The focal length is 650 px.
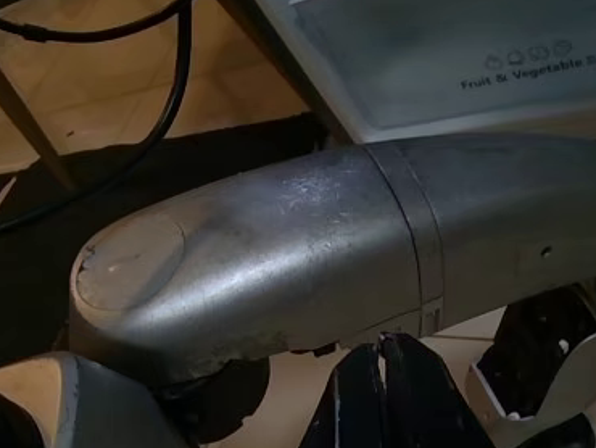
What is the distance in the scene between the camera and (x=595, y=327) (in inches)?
16.45

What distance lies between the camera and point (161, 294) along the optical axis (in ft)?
0.854

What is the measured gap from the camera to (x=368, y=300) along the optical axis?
0.920 feet

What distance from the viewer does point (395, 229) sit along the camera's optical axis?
0.275 meters

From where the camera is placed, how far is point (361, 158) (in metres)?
0.295

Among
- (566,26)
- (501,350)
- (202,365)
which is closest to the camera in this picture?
(202,365)

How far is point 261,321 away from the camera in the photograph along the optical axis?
0.869ft

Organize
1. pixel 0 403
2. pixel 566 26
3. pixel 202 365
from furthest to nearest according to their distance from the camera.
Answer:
pixel 566 26, pixel 202 365, pixel 0 403

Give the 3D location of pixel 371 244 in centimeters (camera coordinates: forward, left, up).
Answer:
(27.2, -3.1, -0.9)

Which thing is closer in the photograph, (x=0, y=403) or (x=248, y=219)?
(x=0, y=403)

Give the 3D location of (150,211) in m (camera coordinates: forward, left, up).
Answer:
(0.292, 0.065, 0.005)

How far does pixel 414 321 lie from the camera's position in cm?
30.2

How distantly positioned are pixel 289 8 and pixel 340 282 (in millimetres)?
546

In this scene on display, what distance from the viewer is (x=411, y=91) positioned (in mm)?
781

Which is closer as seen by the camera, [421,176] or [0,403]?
[0,403]

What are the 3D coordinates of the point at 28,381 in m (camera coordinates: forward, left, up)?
(0.223, 0.091, -0.053)

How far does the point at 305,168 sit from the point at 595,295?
0.233m

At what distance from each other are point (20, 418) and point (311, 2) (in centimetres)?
61.3

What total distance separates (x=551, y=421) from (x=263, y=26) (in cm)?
54.6

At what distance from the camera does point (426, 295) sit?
0.294 meters

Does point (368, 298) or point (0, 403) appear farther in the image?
point (368, 298)

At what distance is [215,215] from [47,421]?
107mm

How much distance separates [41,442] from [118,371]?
6.3 cm
